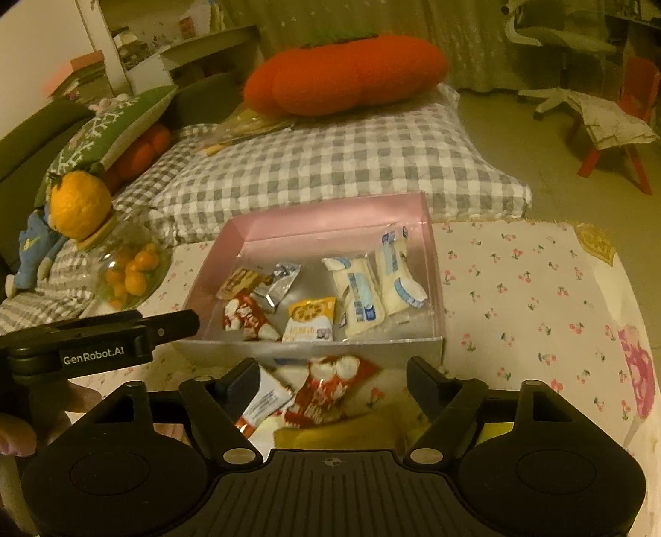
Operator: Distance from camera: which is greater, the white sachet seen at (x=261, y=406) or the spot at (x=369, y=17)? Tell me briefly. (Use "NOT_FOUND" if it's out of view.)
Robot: The spot at (x=369, y=17) sits farther back.
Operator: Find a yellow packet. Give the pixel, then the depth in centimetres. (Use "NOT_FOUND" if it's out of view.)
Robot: (x=310, y=321), 29.5 cm
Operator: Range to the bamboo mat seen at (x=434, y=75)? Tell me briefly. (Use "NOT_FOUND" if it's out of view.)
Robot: NOT_FOUND
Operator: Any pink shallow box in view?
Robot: yes
